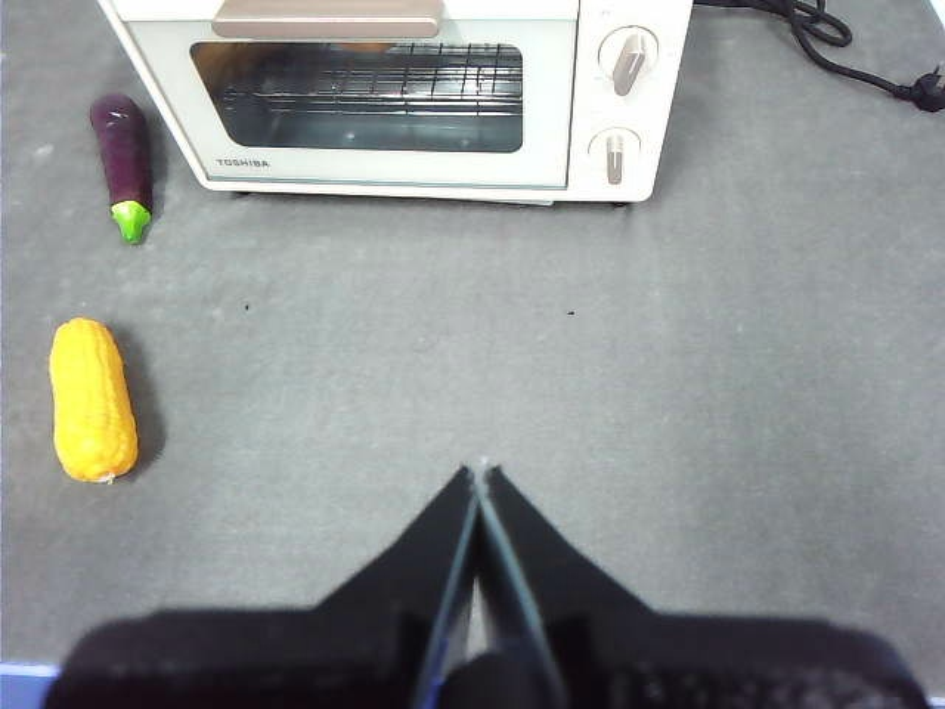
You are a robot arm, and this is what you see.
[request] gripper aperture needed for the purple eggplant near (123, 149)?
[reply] About 3.6 centimetres
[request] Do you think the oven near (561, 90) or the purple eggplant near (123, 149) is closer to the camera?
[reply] The oven
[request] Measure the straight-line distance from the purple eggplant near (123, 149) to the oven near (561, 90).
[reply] About 38.0 centimetres
